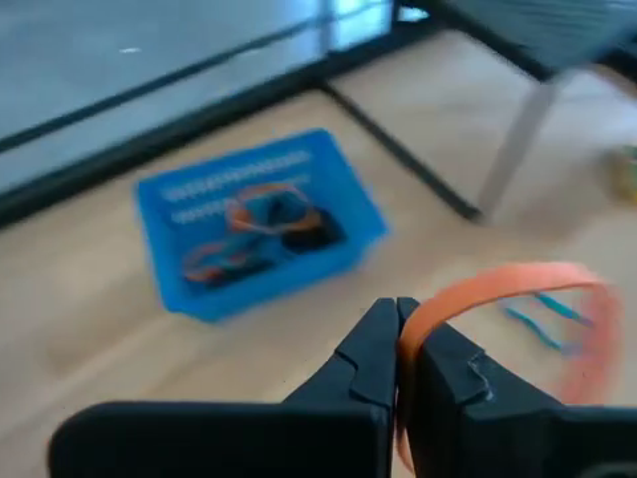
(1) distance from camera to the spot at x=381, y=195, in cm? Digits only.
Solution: 38.6
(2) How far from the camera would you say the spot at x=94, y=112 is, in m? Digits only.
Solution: 1.687
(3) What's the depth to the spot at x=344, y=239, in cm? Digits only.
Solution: 33.7
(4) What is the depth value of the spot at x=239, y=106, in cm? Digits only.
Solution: 42.8
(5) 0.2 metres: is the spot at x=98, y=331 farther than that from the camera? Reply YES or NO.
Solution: YES
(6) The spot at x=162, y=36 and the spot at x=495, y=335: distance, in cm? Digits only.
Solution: 209.1
